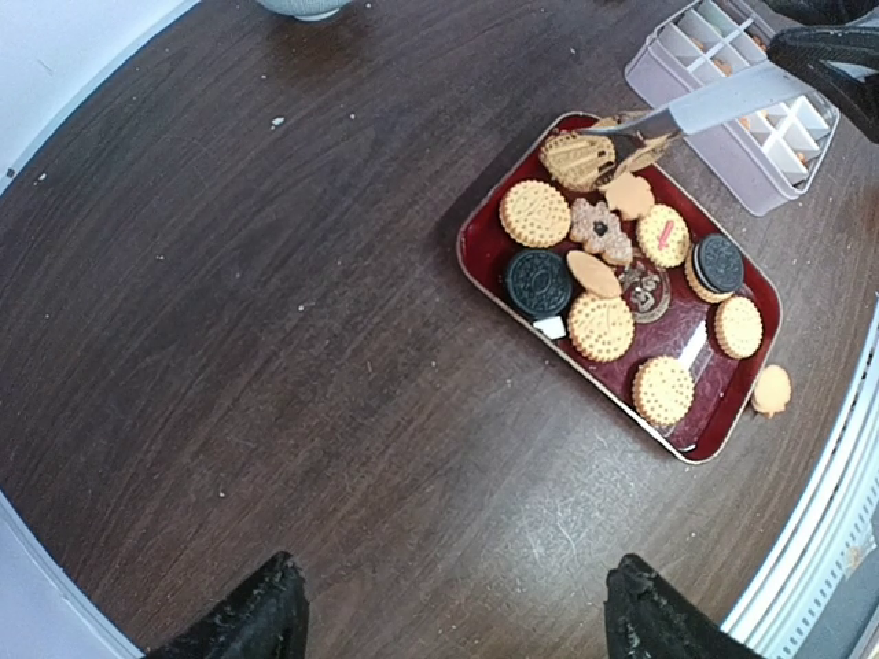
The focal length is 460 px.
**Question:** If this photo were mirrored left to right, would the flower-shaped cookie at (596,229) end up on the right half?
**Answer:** no

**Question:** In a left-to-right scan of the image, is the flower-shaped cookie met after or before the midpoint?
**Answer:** after

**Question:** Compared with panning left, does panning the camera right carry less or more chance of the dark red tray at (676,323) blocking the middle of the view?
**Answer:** more

